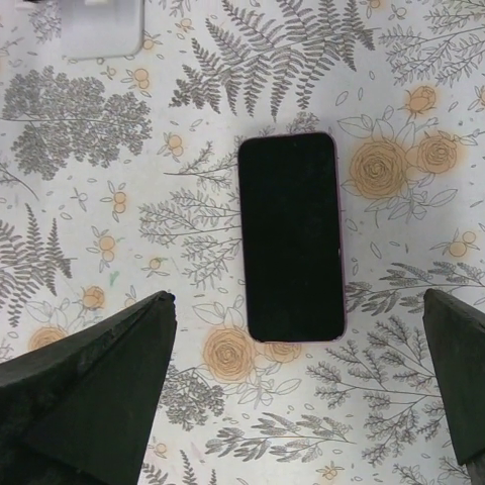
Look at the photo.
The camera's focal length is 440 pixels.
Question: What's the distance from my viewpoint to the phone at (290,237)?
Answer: 30.7 centimetres

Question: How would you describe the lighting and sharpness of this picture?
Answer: The lighting is fairly even and the picture is a little soft but clear enough to see the printed pattern.

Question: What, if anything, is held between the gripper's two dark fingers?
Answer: Nothing

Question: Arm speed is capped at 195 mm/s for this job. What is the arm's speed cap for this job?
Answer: 195 mm/s

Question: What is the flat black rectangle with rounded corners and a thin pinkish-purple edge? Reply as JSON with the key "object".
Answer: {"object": "phone"}

